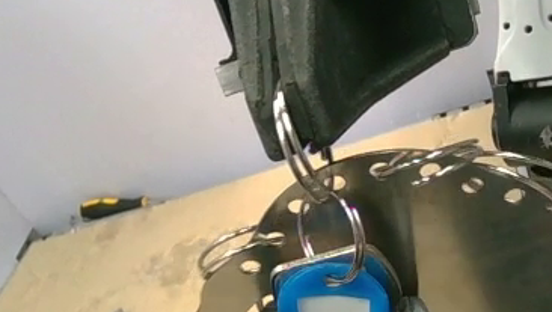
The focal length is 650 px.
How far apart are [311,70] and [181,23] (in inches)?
29.41

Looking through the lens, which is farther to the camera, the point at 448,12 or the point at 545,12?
the point at 545,12

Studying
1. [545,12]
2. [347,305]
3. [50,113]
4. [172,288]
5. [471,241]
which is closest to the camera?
[347,305]

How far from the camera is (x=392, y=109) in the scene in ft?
2.793

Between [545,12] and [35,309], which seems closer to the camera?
[545,12]

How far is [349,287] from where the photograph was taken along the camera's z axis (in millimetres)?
122

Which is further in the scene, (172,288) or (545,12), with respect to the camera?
(172,288)

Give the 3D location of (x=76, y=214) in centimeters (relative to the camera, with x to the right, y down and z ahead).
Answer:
(-30.2, 9.3, 105.7)

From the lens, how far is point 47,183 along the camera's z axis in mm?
1030

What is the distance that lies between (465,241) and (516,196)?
1.6 cm

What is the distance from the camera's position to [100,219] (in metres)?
1.019

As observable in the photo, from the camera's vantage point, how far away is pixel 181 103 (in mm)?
904

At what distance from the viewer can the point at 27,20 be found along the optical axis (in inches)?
34.31

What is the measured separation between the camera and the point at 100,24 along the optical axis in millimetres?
856

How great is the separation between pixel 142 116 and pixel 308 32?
83.4 cm

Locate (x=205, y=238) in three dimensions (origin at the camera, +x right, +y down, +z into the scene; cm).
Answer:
(-8.2, 10.2, 80.9)

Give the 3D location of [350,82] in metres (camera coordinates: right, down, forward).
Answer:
(0.015, -0.015, 0.131)

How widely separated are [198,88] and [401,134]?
0.901ft

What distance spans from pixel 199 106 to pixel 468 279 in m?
0.771

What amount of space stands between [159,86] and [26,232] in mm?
358

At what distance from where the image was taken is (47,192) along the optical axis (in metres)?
1.042

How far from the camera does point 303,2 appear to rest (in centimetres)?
11.9

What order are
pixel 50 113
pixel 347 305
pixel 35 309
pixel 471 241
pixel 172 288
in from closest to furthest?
pixel 347 305, pixel 471 241, pixel 172 288, pixel 35 309, pixel 50 113
